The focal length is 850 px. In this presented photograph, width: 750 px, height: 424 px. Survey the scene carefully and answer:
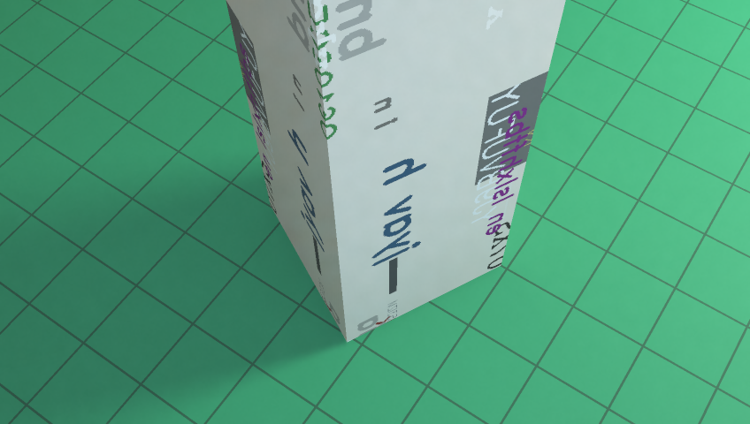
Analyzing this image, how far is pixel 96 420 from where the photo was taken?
302 mm

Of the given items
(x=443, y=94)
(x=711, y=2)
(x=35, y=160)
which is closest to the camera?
(x=443, y=94)

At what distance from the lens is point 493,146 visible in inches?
9.95

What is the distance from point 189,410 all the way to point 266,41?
145 millimetres

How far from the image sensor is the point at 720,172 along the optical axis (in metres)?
0.354

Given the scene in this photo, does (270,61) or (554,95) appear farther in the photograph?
(554,95)

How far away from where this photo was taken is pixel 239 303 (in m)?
0.325

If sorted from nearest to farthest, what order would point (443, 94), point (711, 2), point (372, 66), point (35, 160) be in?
point (372, 66) < point (443, 94) < point (35, 160) < point (711, 2)

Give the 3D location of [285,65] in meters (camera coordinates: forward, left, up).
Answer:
(0.216, 0.023, 0.037)

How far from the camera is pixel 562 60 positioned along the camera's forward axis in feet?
1.270

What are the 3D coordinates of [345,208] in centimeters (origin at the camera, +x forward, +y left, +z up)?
(23.8, 0.8, 0.1)

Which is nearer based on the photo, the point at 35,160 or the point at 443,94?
the point at 443,94

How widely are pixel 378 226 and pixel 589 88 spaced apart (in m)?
0.165

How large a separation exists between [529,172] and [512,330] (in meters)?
0.072

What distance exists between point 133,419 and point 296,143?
4.97 inches

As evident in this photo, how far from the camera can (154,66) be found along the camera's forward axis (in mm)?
388

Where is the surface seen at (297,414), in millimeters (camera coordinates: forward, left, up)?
(302, 27, -72)

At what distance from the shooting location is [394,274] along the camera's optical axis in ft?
0.947

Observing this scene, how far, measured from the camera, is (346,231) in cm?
24.9

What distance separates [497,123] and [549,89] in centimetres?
14.5

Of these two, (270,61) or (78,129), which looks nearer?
(270,61)

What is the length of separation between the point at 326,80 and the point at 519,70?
0.062m

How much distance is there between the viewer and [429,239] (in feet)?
0.923
